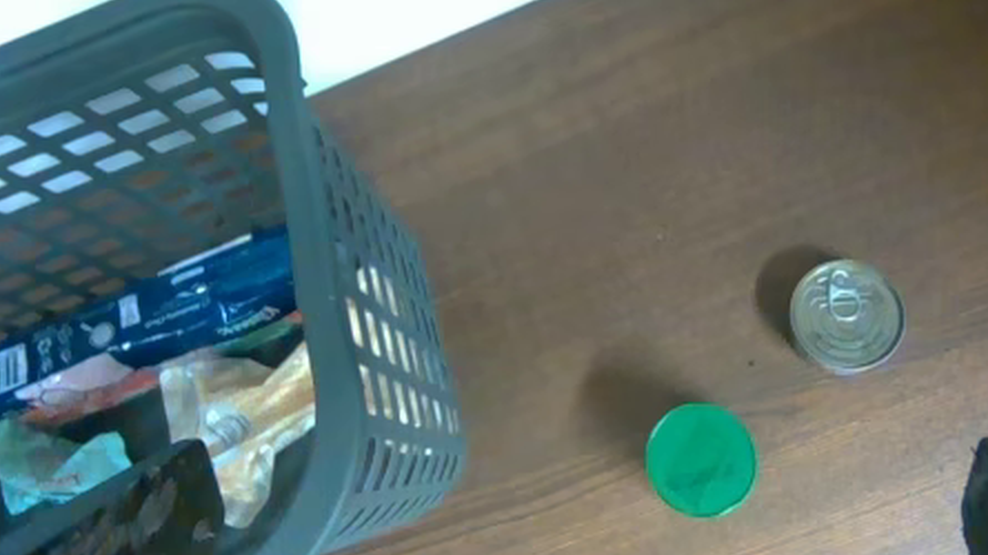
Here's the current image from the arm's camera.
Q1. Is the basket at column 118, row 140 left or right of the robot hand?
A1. Going by the photo, left.

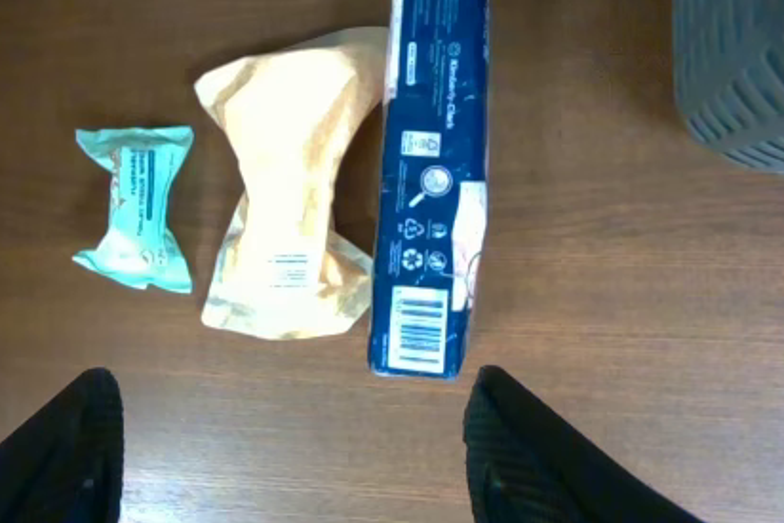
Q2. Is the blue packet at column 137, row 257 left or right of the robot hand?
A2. Going by the photo, left.

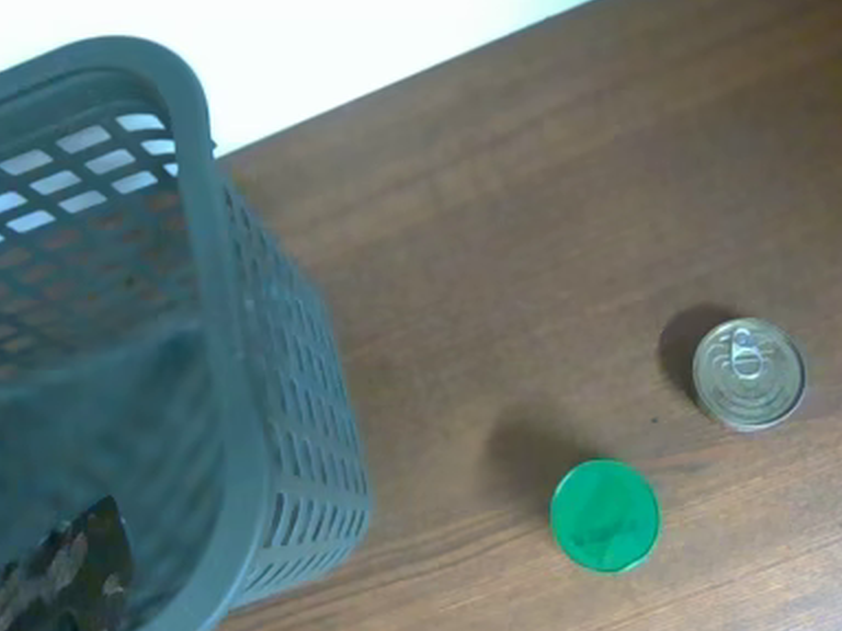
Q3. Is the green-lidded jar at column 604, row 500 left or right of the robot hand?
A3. Going by the photo, right.

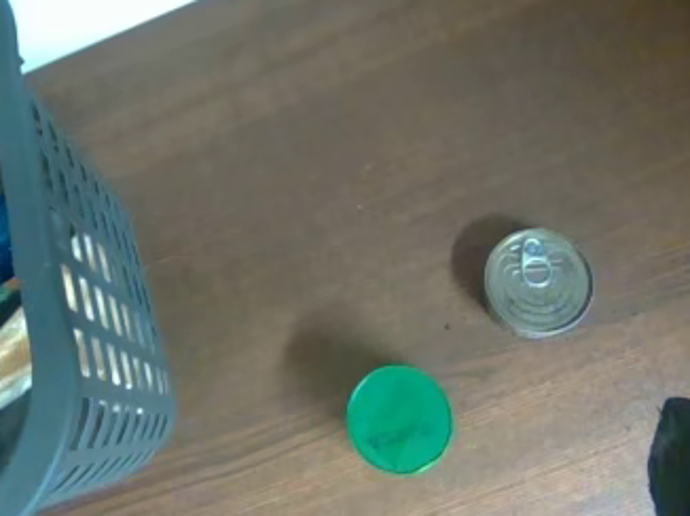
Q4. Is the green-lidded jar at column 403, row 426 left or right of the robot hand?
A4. Going by the photo, right.

